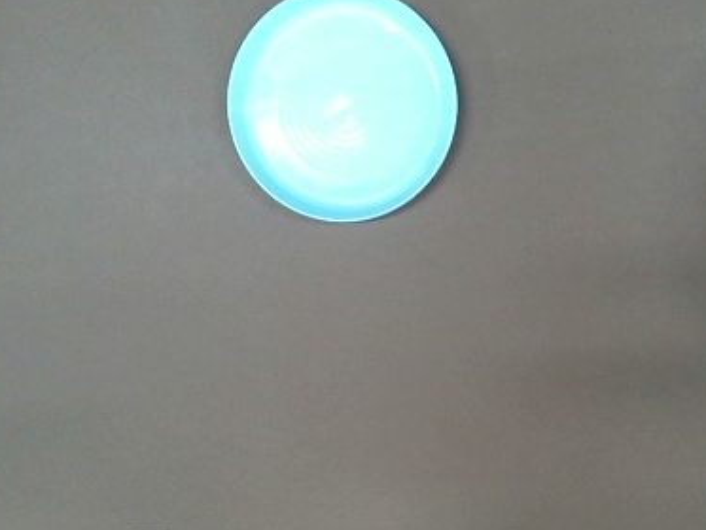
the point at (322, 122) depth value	61.3 centimeters
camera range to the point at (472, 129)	60.2 centimeters
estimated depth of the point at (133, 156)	64.6 centimeters
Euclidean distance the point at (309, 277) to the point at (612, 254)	25.7 centimeters
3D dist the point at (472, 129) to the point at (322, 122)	12.3 centimeters
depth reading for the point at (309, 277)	63.5 centimeters
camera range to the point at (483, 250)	61.1 centimeters
